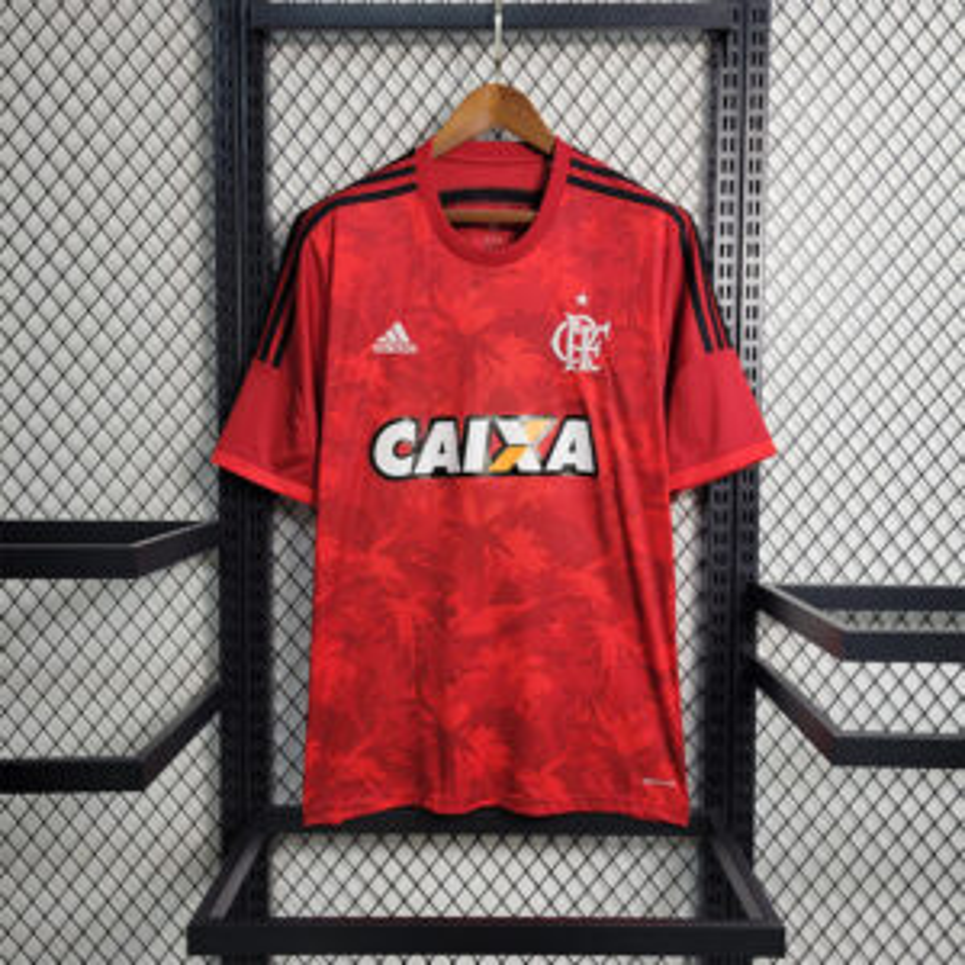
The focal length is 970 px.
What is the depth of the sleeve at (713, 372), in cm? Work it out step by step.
Endpoints: (684, 212), (695, 487)
Physical size: about 31.7 cm
Apparent size = sqrt((695 - 684)^2 + (487 - 212)^2) = 275 px
Distance = focal length * physical size / apparent size = 970 * 31.7 / 275 = 111.8 cm
